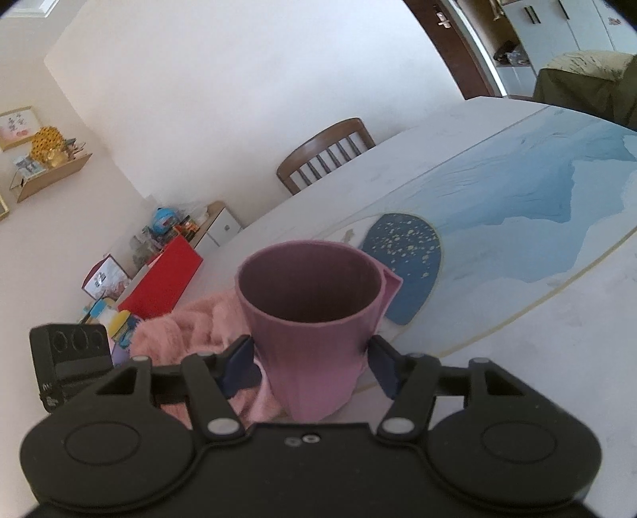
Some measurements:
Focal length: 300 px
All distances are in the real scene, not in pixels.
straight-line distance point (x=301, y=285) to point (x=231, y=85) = 53 inches
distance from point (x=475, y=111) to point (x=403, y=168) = 9 inches
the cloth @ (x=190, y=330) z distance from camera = 8 inches
